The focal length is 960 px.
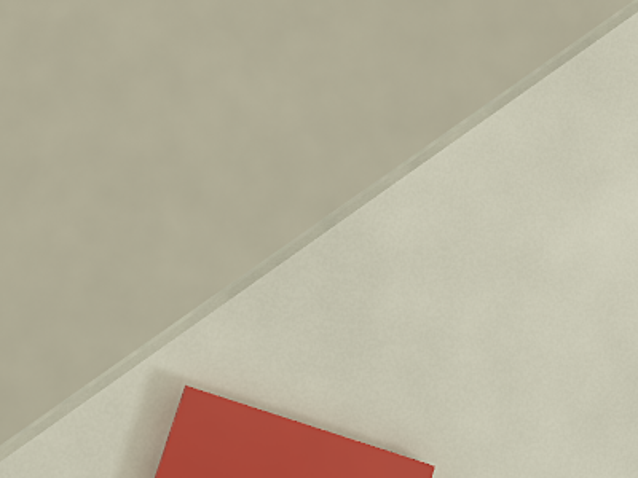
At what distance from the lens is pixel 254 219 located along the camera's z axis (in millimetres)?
1056

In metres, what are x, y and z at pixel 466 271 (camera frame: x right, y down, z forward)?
(0.036, 0.008, 0.237)

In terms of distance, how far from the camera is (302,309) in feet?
0.743

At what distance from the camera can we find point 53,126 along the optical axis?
3.329 feet

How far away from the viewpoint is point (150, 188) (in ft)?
3.387

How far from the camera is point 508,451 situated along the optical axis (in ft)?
0.771

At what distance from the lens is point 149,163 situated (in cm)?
103.5

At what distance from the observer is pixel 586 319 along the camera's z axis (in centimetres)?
24.3

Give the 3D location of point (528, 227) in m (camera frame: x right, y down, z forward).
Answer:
(0.052, -0.003, 0.242)

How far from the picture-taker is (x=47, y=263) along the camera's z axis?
99.8cm

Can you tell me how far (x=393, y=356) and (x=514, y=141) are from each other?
0.204ft

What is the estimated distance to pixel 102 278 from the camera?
3.315 feet

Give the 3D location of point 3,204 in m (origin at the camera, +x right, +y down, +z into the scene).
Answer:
(-0.333, -0.037, 0.994)
